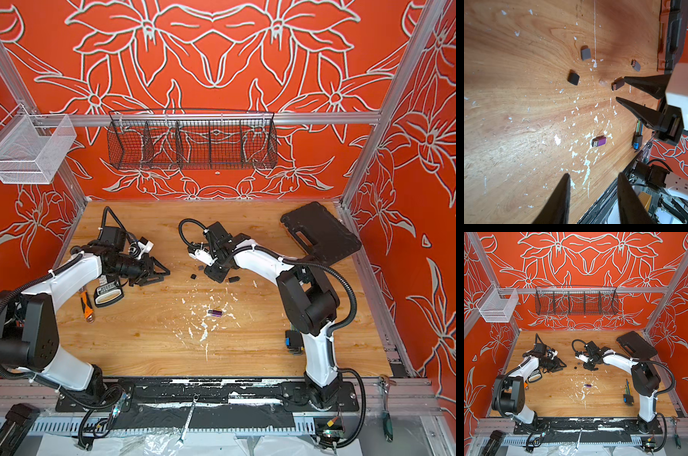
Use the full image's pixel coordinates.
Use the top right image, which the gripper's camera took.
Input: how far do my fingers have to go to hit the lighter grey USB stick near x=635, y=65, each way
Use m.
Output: 0.116 metres to the right, 0.030 metres up and 0.297 metres forward, relative to the hand.
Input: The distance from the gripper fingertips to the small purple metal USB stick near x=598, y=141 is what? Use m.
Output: 0.191 metres away.
